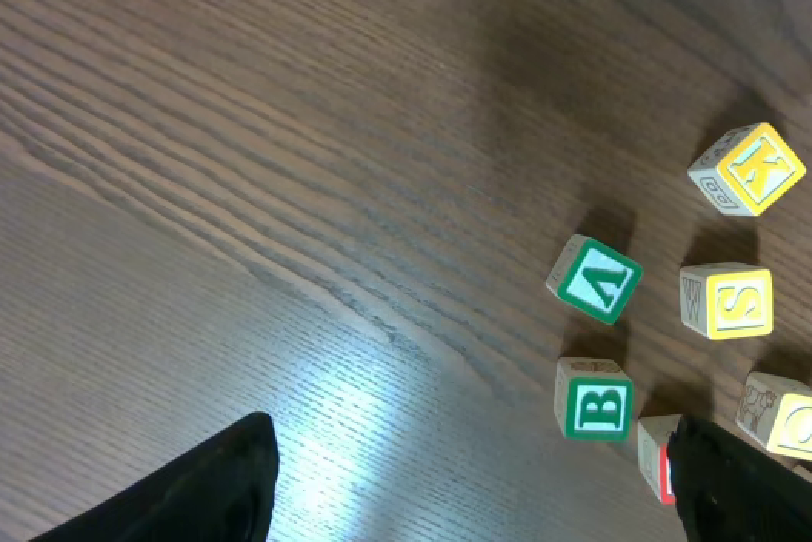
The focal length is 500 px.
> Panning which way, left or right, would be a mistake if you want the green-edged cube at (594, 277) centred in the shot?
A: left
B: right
A: left
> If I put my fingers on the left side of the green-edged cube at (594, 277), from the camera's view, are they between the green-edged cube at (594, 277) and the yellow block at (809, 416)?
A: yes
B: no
B: no
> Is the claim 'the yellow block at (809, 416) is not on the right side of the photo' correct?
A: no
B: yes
A: no
